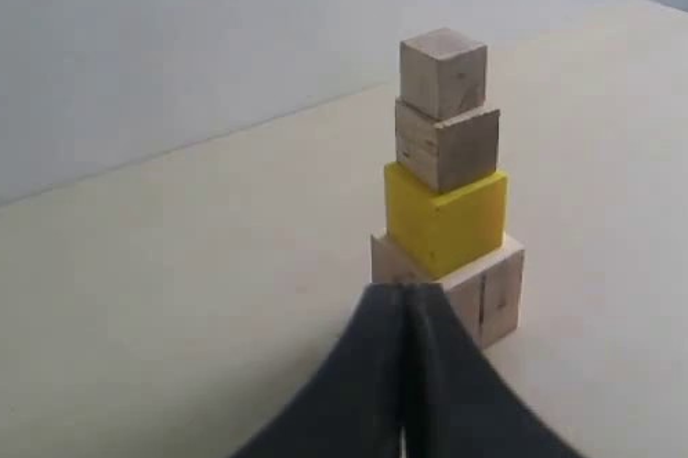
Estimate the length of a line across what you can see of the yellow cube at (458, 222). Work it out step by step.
Physical span ≈ 8.1 cm
Endpoints: (386, 218), (504, 226)
Span in pixels = √((504 − 386)² + (226 − 218)²) = 118 px
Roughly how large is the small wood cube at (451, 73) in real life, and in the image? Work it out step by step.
Physical span ≈ 5.2 cm
Endpoints: (401, 73), (485, 73)
Span in pixels = 485 − 401 = 84 px
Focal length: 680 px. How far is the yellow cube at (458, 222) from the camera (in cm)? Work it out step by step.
Distance from the camera = focal length × physical span / span in pixels = 680 × 8.1 / 118 = 46.7 cm
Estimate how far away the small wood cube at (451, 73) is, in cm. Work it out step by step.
Distance from the camera = focal length × physical span / span in pixels = 680 × 5.2 / 84 = 42.1 cm
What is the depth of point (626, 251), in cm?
59.1
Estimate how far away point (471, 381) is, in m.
0.084
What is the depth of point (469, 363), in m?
0.089
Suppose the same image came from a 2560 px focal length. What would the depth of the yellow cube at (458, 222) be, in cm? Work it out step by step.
Distance from the camera = focal length × physical span / span in pixels = 2560 × 8.1 / 118 = 175.7 cm
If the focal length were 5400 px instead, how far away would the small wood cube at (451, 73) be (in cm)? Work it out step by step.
Distance from the camera = focal length × physical span / span in pixels = 5400 × 5.2 / 84 = 334.3 cm
